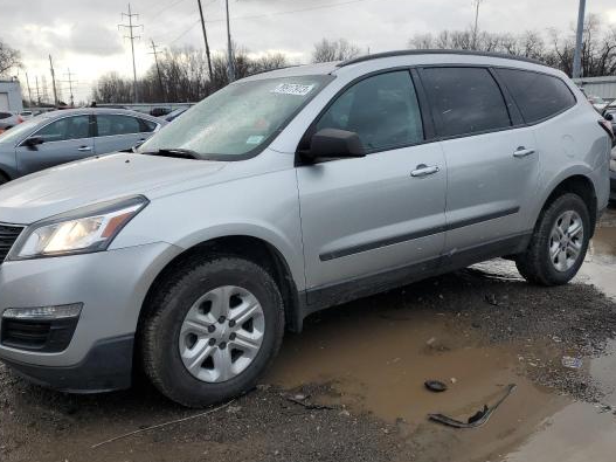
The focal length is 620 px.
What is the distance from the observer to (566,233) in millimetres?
5038

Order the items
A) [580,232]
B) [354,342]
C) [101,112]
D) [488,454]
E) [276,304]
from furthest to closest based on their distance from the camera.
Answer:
[101,112]
[580,232]
[354,342]
[276,304]
[488,454]

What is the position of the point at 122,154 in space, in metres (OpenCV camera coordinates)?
(-1.23, -0.50, 4.03)

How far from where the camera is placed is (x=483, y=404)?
10.8ft

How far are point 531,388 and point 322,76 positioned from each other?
2183 mm

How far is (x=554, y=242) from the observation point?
499 cm

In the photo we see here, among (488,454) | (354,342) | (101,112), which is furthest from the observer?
(101,112)

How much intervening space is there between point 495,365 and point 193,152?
2206mm

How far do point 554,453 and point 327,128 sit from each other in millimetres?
2037

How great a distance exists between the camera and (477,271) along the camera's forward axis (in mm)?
5679

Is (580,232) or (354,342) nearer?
(354,342)

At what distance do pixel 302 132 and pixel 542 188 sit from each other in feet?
7.06

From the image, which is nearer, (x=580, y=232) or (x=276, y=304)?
(x=276, y=304)

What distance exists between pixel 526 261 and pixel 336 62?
7.36ft

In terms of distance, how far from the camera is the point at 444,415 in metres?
3.16

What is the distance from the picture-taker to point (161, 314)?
288cm

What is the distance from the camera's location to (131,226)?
2.81m

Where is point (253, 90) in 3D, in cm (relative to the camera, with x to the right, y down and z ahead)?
(-37, -95, 416)

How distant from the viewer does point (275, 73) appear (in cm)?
436

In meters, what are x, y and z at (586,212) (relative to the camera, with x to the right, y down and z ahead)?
(2.27, -0.15, 5.14)

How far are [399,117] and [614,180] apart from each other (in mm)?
6270

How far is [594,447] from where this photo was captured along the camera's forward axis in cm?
288

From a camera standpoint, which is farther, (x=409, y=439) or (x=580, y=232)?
(x=580, y=232)
